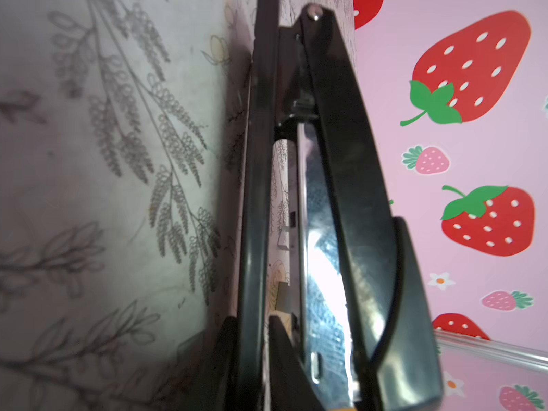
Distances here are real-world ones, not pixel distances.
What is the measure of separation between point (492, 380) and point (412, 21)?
877 millimetres

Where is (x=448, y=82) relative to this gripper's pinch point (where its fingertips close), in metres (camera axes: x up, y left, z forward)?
(0.291, -0.371, 0.421)

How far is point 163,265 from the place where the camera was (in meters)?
0.07

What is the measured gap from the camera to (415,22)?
487 millimetres

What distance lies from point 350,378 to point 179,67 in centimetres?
11.1

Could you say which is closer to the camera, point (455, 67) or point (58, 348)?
point (58, 348)

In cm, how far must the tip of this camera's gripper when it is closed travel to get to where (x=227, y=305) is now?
1.3

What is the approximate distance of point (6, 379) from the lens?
3.9cm

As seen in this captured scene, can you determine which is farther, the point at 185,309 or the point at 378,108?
the point at 378,108

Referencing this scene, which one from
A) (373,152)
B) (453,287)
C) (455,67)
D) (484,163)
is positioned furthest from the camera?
(453,287)

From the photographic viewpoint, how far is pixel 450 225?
0.65m

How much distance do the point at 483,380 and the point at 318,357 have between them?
0.93m

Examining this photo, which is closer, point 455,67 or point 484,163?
point 455,67

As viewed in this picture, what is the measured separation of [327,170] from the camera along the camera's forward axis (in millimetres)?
88

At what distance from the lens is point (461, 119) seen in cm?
53.8

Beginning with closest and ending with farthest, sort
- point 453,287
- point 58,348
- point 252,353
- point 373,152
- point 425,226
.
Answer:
point 58,348 < point 252,353 < point 373,152 < point 425,226 < point 453,287

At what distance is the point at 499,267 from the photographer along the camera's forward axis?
0.65 metres

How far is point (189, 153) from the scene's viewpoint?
0.260 ft

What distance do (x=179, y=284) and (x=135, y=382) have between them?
0.087ft

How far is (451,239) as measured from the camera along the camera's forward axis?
2.178 feet

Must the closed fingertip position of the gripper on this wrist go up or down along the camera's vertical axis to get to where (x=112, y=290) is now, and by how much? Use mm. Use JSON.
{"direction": "up", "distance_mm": 28}

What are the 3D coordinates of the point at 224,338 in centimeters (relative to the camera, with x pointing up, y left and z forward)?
(-4.3, 1.8, 7.9)

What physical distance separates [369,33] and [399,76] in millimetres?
109

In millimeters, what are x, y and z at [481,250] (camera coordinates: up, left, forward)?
(-106, -524, 650)

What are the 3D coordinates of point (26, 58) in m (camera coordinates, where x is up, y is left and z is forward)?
(0.027, 0.049, 0.040)

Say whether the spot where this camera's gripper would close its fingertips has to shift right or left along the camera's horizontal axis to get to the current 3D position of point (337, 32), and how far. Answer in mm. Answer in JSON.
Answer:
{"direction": "right", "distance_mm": 38}

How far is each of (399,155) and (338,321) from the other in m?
0.62
